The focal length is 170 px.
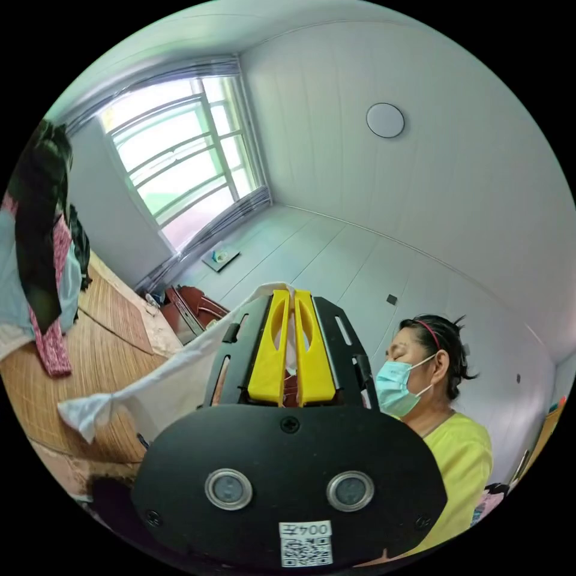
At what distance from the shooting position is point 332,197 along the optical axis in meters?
2.42

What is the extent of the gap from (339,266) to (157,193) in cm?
284.2

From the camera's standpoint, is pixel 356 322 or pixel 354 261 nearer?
pixel 356 322

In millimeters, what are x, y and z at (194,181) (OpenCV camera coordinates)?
(-1568, -1777, 2097)

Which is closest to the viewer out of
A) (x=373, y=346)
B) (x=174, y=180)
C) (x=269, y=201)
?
(x=373, y=346)

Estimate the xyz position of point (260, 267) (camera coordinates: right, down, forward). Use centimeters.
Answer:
(-44.4, -34.3, 233.3)

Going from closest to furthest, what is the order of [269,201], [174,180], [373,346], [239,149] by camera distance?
1. [373,346]
2. [174,180]
3. [239,149]
4. [269,201]

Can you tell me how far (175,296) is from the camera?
6.594 ft

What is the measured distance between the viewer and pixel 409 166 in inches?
51.12

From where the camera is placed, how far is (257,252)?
8.268 ft

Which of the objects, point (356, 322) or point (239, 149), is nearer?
point (356, 322)

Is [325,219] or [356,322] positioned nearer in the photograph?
[356,322]

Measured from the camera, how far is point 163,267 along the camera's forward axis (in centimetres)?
224.1

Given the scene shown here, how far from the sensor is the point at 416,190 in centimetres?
145.0

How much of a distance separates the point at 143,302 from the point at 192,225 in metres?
1.59

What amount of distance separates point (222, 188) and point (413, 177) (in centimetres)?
294.1

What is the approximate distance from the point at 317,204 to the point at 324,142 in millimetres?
1108

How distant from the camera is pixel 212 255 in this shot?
2651 mm

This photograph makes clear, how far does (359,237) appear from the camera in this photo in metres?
2.38

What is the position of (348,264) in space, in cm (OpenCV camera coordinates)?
(75.0, -35.8, 212.1)

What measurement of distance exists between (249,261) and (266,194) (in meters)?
1.74

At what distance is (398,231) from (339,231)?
919 mm

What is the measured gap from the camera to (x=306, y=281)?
2082 millimetres
